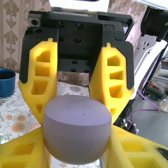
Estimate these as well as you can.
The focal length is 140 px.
the blue mug at (3,82) further than 40 inches from cam
Yes or no?
no
How far off is the surface at (124,144) from whoever took this picture (inches)? No need to be exact.
3
Is the lilac charging case at (77,130) nearer the camera than the surface at (29,57), or is it the reverse?
lilac charging case at (77,130)
Quick one: depth of the surface at (121,81) (inches)? No need to be exact.
4
Given the surface at (144,11) and the surface at (121,41), return the one closer to the camera.
surface at (121,41)
Say how far the blue mug at (3,82) is from the lilac charging case at (77,130). [inches] No need to be exact.
19
Camera-to-surface at (56,58) range (inches)? No need to be exact.
4
